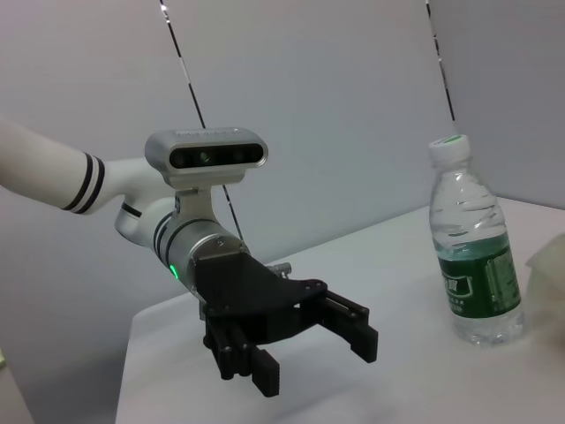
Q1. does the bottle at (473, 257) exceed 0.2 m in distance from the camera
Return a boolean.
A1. true

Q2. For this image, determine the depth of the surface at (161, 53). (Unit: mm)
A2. 803 mm

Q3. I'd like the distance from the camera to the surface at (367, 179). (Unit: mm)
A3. 904 mm

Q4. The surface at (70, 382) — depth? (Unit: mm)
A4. 852 mm

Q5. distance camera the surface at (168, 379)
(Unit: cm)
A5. 58.2 cm

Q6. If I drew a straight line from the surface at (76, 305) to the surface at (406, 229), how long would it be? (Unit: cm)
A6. 52.6 cm

